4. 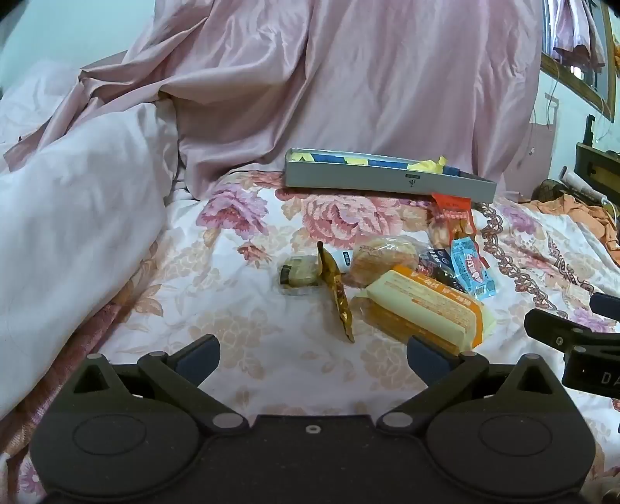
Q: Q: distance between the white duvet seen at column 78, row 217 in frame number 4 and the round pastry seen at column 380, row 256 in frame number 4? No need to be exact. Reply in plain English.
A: My estimate is 28cm.
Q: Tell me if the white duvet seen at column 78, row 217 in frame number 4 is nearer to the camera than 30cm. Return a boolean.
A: True
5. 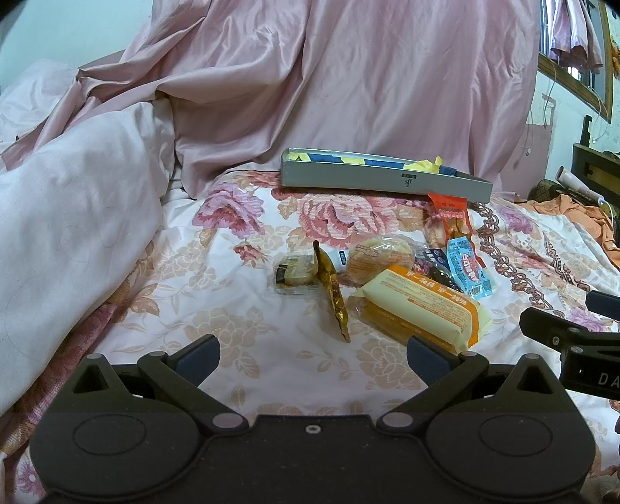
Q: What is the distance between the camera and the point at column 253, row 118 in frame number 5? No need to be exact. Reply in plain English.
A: About 50cm.
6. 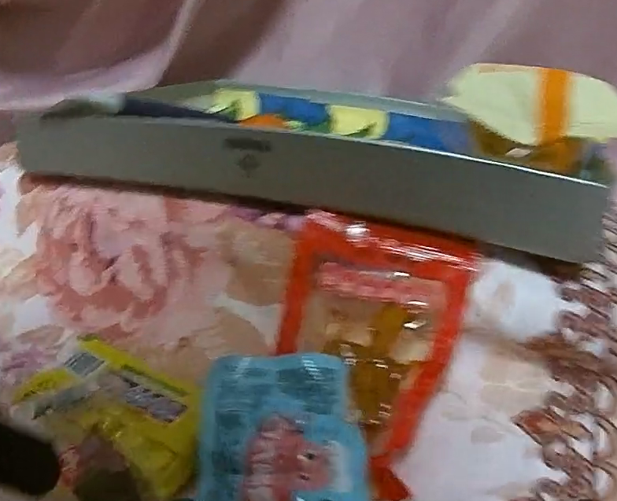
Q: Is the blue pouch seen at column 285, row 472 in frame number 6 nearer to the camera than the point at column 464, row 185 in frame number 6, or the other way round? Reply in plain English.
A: Pretty sure it's the blue pouch seen at column 285, row 472 in frame number 6.
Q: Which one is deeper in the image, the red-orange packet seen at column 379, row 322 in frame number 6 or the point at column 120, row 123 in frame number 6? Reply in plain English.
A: The point at column 120, row 123 in frame number 6, I'd say.
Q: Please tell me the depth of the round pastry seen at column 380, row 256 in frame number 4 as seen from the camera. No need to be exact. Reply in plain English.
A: About 28cm.
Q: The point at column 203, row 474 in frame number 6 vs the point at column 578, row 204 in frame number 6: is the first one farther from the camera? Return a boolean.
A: False
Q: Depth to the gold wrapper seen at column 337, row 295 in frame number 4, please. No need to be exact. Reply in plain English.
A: Maybe 28cm.
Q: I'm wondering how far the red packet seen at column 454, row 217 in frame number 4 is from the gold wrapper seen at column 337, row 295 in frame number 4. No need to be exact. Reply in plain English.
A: Straight line: 25cm.
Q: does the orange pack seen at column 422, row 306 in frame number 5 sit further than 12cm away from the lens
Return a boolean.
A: True
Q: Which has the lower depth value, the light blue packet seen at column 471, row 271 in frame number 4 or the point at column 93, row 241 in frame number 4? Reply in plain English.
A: It's the point at column 93, row 241 in frame number 4.
